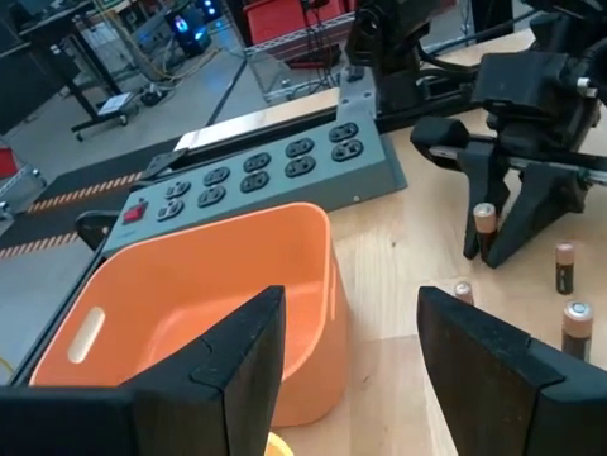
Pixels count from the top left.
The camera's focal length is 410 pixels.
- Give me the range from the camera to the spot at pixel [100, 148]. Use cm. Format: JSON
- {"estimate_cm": 376.5}
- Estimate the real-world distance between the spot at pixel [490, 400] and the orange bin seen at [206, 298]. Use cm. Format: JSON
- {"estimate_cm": 32.4}
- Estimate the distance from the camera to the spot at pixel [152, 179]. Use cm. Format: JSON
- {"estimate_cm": 57.9}
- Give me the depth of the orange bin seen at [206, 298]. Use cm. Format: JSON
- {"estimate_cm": 36.9}
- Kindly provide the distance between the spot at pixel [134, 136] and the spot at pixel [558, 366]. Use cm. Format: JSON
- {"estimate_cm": 403.3}
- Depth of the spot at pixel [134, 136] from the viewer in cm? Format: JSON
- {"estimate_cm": 369.8}
